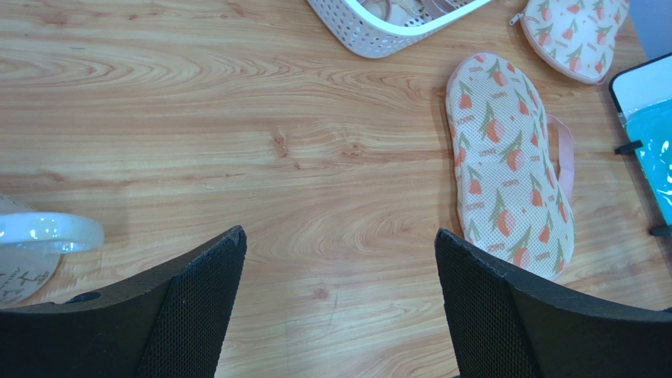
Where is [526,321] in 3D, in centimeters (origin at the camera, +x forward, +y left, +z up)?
(7.5, -4.1, -2.8)

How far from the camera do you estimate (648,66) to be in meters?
0.569

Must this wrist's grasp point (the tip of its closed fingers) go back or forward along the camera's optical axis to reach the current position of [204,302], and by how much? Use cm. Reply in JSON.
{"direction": "back", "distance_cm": 4.5}

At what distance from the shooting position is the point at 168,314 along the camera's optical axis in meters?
0.083

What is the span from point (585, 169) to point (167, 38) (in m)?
0.626

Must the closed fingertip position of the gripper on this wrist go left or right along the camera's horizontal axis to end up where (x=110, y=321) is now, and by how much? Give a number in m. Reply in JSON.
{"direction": "left", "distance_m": 0.042}

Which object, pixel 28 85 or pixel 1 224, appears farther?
pixel 28 85

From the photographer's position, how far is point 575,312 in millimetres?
62

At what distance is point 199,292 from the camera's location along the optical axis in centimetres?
10.1

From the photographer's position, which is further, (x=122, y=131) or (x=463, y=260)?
(x=122, y=131)

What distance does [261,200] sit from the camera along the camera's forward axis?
0.364m

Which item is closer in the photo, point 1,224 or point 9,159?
point 1,224

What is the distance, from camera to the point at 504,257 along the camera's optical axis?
39.2 cm

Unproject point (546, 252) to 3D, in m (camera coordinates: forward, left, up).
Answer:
(0.405, -0.247, -0.072)

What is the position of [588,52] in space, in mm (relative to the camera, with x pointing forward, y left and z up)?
(547, -403, 227)

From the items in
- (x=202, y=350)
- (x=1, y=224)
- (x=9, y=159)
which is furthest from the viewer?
(x=9, y=159)

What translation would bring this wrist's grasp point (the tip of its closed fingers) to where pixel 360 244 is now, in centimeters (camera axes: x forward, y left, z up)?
(23.8, -2.4, -4.1)

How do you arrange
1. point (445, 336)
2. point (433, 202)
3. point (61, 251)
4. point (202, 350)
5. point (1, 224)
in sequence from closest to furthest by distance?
point (202, 350)
point (1, 224)
point (61, 251)
point (445, 336)
point (433, 202)

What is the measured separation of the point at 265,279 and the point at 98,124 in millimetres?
223

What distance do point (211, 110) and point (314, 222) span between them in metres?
0.166

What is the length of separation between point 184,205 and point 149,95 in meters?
0.123

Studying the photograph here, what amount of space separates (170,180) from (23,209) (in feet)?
0.365

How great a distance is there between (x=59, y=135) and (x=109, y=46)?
0.351ft

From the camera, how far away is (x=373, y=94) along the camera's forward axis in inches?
17.58

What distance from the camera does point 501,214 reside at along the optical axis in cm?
39.6

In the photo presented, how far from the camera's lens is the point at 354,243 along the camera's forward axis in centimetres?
38.5

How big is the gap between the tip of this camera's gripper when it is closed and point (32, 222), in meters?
0.207
